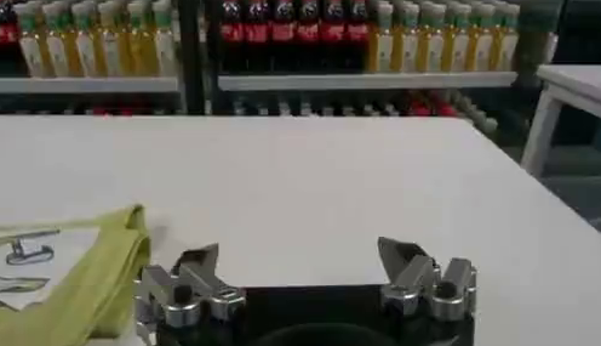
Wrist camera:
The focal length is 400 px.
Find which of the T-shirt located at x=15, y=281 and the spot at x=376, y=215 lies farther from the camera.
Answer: the spot at x=376, y=215
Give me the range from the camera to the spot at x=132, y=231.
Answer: 37.1 cm
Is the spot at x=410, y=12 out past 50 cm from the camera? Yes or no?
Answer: yes
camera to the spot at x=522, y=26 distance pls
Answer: 116.0 cm
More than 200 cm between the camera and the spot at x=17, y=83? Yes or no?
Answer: no
